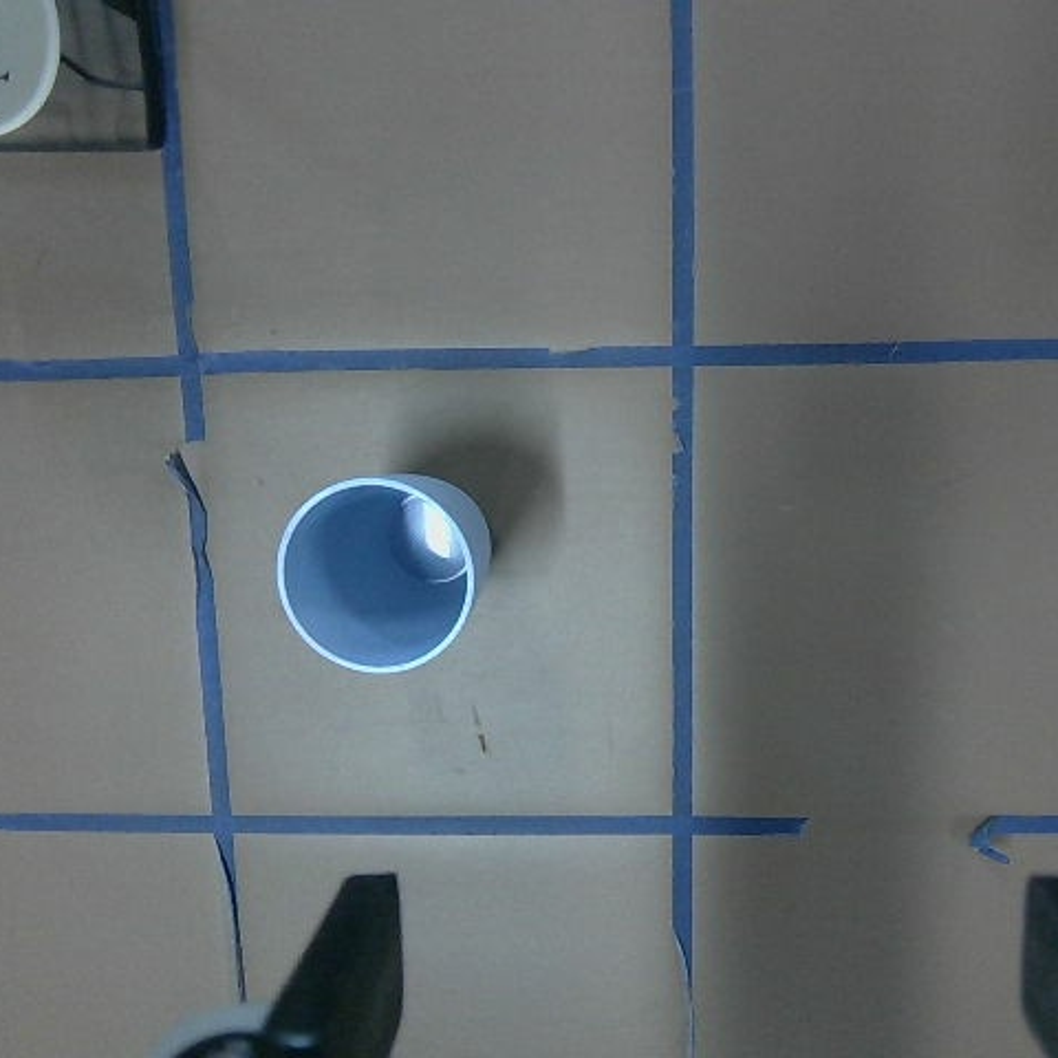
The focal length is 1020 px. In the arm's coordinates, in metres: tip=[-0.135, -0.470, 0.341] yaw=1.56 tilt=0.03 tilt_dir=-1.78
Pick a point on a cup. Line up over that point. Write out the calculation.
Cup: at (382, 556)
Where the gripper would land: (676, 574)
Offset right in the picture ≈ -0.142 m
Offset up in the picture ≈ 0.013 m
Picture right, in the arm's axes = (cos(yaw), sin(yaw)) = (cos(1.56), sin(1.56)) = (0.011, 1.000)
Picture up, in the arm's axes = (-sin(yaw), cos(yaw)) = (-1.000, 0.011)
Move = offset right × picture right + offset up × picture up = -0.142 × (0.011, 1.000) + 0.013 × (-1.000, 0.011) = (-0.015, -0.142) m
Goal = tip + move = (-0.135, -0.470) + (-0.015, -0.142) = (-0.150, -0.612) m
Distance to move = √((-0.015)² + (-0.142)²) = 0.143 m
Lined up already (within 0.02 m)? 0.143 ≥ 0.02, so no
